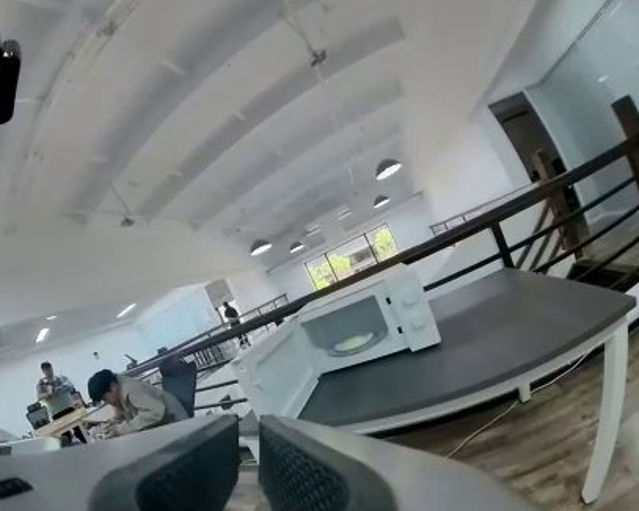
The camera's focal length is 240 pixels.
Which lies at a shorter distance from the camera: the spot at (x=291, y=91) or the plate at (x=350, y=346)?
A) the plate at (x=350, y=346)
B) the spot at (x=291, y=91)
A
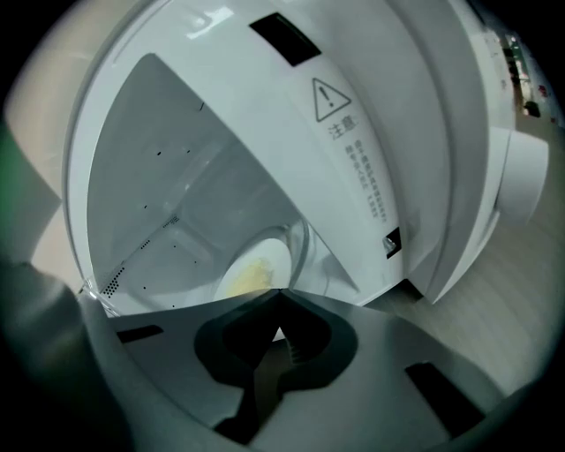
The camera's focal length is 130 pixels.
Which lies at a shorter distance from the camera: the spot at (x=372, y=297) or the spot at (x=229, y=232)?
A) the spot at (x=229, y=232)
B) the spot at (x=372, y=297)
B
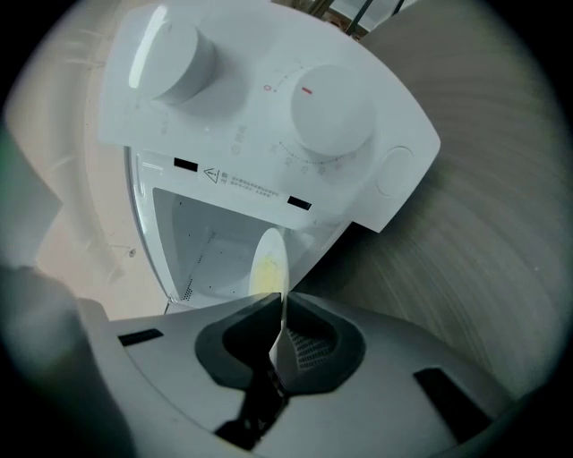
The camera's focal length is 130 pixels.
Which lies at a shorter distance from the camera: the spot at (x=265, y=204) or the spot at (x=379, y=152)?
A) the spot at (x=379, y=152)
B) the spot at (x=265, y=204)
A
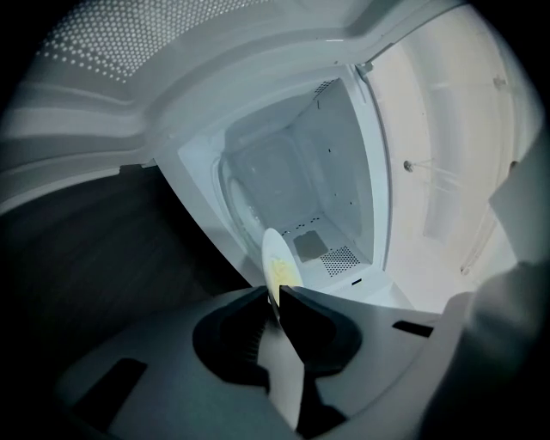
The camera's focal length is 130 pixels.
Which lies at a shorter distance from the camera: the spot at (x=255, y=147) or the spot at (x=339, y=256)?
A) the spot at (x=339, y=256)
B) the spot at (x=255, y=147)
A
